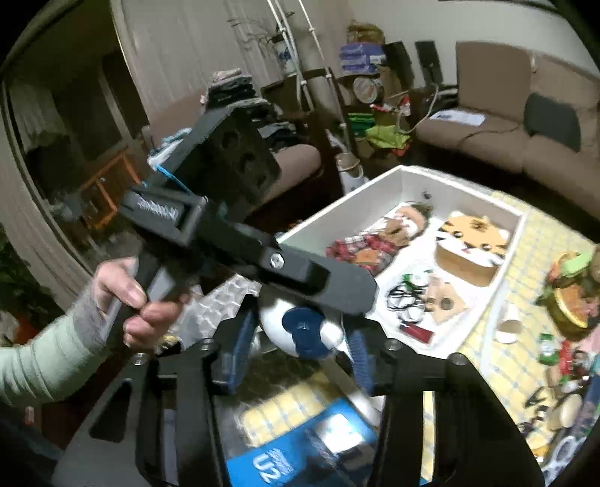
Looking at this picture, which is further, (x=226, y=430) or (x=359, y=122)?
(x=359, y=122)

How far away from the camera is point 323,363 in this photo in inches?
11.49

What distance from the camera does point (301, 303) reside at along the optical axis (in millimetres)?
103

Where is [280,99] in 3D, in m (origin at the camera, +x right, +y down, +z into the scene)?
(-0.117, -0.912, 1.285)

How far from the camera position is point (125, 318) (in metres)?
0.121

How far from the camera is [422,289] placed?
32.9 centimetres

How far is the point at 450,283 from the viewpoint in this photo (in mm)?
323

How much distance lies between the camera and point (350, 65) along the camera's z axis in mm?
1508

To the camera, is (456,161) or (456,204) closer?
(456,204)

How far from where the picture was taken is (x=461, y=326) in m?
0.263

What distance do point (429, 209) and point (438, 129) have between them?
787mm

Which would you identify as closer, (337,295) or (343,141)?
(337,295)

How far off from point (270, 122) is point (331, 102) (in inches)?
22.63

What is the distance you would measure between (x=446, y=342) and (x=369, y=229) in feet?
0.999

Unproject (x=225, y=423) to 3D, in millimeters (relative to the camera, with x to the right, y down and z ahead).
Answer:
(-112, 280, 261)

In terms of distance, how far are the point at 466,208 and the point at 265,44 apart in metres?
1.590

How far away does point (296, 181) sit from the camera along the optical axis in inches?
40.36

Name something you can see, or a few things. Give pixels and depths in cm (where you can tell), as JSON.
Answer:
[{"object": "white storage box", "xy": [397, 176], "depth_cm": 47.5}, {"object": "brown sofa", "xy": [487, 135]}, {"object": "blue carton", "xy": [300, 453]}, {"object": "doll", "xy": [378, 239], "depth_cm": 41.3}, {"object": "tiger-faced box", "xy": [472, 239], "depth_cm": 30.2}]
